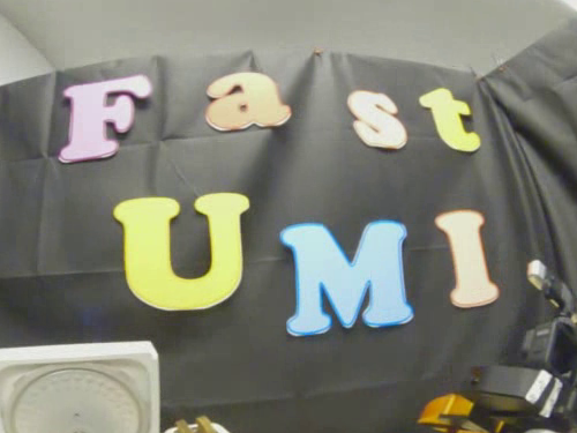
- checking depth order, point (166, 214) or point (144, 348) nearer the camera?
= point (144, 348)
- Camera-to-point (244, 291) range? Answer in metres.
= 0.935
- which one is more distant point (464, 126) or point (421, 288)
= point (464, 126)
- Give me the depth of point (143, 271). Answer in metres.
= 0.892
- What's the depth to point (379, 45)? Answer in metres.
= 2.598
